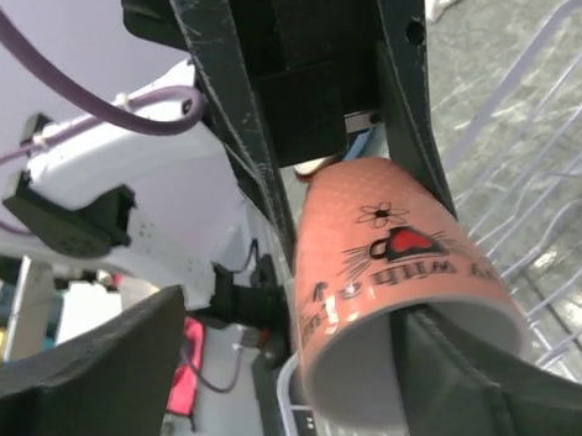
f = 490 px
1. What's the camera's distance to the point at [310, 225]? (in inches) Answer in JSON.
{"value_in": 6.6}
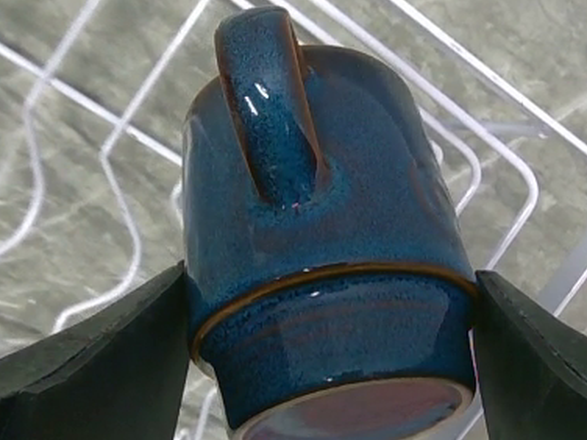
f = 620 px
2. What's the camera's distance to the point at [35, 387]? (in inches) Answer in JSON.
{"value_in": 3.2}
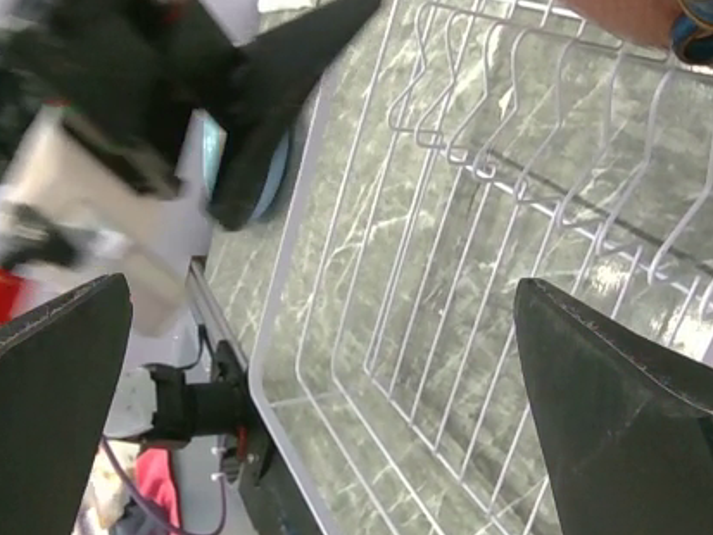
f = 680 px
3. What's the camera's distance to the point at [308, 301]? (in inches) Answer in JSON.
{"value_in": 27.8}
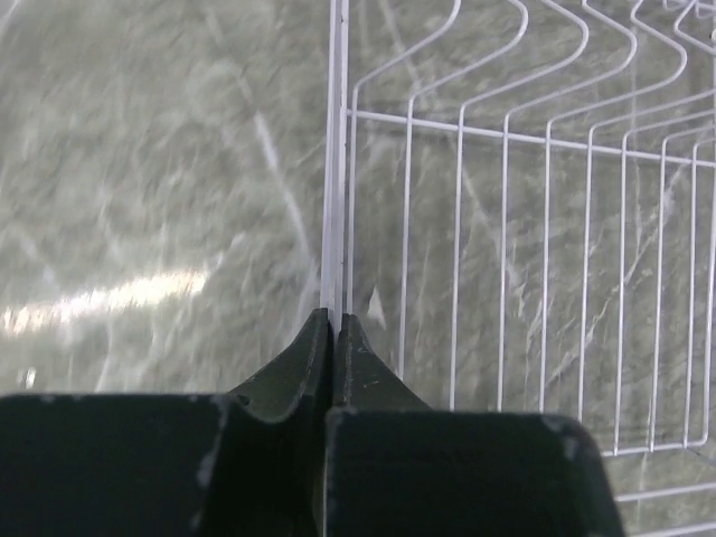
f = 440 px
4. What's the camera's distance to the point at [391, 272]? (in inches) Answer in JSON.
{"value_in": 10.1}
